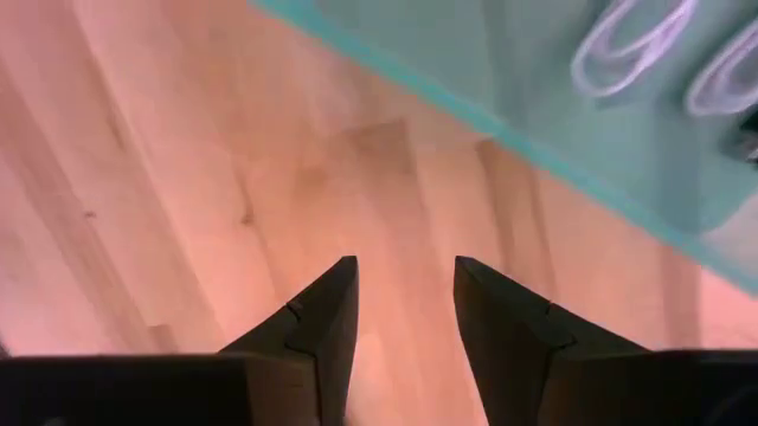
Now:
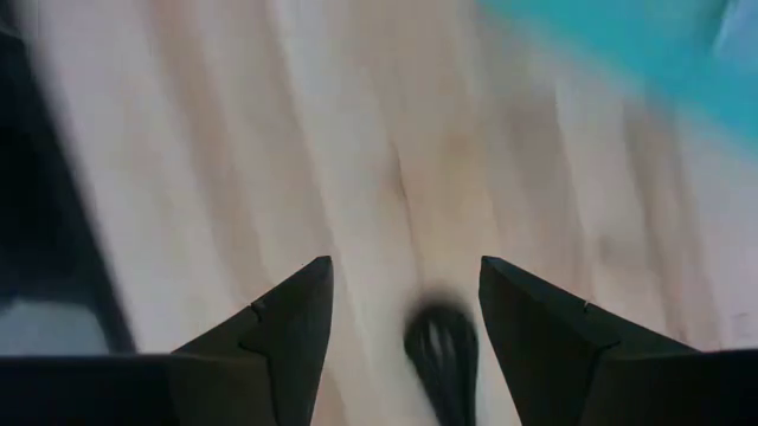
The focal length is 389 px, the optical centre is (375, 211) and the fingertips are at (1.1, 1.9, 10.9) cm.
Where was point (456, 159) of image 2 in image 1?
[307, 191]
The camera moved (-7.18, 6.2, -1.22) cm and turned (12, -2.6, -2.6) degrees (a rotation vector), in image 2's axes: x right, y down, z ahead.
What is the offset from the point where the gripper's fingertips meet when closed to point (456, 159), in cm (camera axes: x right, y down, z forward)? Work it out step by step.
In image 1: (307, 191)
Lens distortion: small
Corrected for the turn = (307, 191) rotated by (-12, 2.6, 2.6) degrees = (324, 270)
Parallax in x = 324 - 456 = -132 px
Pixels from centre = 324 - 375 = -51 px
Depth = (focal length × move right - pixels from centre × move ahead) / parallax = (389 × (-7.18) - (-51) × (-1.22)) / (-132) = (-2793.02 - 62.22) / (-132) = -2855.24 / (-132) = 21.6 cm
Right of the camera = (x - centre x) × depth / focal length = (456 - 375) × 21.6 / 389 = 4.5 cm
Down from the camera = (y - centre y) × depth / focal length = (159 - 211) × 21.6 / 389 = -2.9 cm
Offset = (right, down, depth) - fingertips = (4.5, -2.9, 21.6) - (1.1, 1.9, 10.9) = (3.4, -4.8, 10.7) cm
Would closing now pinch that exact spot? no
